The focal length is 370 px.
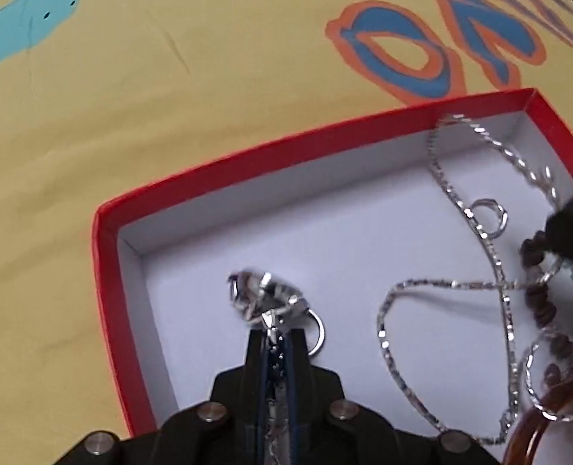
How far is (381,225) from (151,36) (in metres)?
0.203

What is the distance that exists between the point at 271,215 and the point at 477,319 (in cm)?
9.5

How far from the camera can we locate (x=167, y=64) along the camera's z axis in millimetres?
196

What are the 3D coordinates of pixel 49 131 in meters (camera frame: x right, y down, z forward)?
(-0.141, -0.062, 0.178)

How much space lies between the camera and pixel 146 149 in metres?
0.164

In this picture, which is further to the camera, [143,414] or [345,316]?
[345,316]

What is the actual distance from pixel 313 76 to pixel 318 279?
0.113 m

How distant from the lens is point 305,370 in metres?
0.094

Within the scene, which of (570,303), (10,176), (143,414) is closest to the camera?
(143,414)

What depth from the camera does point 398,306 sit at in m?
0.133

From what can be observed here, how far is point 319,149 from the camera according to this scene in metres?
0.130

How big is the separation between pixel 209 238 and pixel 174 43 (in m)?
0.150

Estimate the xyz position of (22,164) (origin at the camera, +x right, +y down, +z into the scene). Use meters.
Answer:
(-0.155, -0.042, 0.170)

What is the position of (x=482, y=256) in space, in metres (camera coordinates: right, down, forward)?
(0.084, 0.010, 0.140)

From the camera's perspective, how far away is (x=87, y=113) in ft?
0.592

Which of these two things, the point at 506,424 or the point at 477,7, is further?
the point at 477,7

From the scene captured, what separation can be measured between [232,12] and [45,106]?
14.5 cm

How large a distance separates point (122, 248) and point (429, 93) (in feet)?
0.561

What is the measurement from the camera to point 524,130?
6.05 inches

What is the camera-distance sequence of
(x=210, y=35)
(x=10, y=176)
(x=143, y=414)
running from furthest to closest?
(x=210, y=35)
(x=10, y=176)
(x=143, y=414)

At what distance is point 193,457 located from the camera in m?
0.061

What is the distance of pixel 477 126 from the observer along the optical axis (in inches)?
5.78

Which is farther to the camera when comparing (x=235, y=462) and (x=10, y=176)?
(x=10, y=176)
